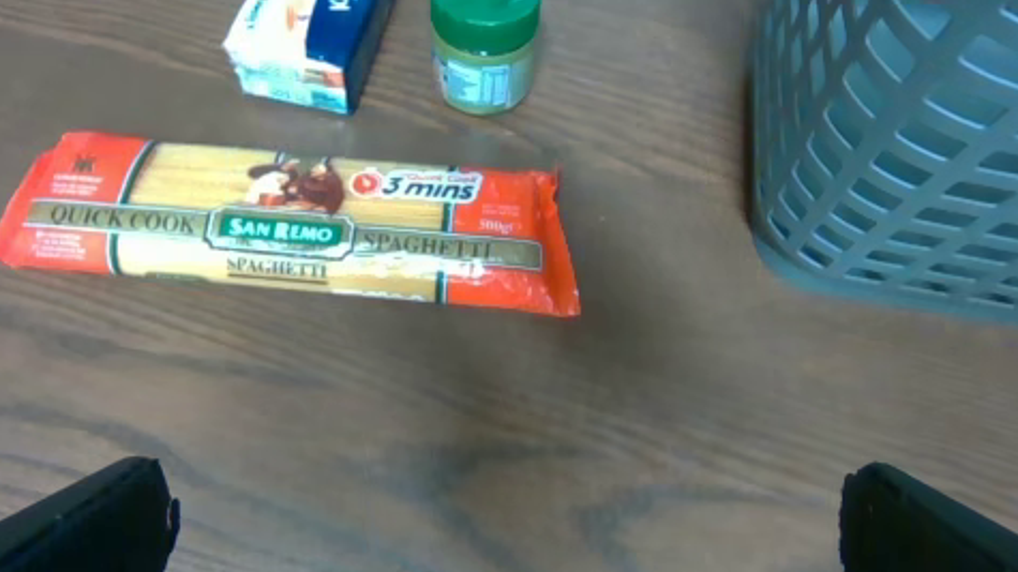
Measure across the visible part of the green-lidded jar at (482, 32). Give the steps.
Physical size ≈ 6.1 cm
Endpoints: (433, 32), (536, 32)
Apparent size = 536 - 433 = 103 px
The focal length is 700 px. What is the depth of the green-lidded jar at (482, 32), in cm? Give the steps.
Distance = focal length × physical size / apparent size = 700 × 6.1 / 103 = 41.5 cm
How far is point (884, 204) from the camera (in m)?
0.367
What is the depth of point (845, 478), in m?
0.367
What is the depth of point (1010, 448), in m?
0.380
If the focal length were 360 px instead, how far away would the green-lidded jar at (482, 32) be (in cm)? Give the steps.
Distance = focal length × physical size / apparent size = 360 × 6.1 / 103 = 21.3 cm
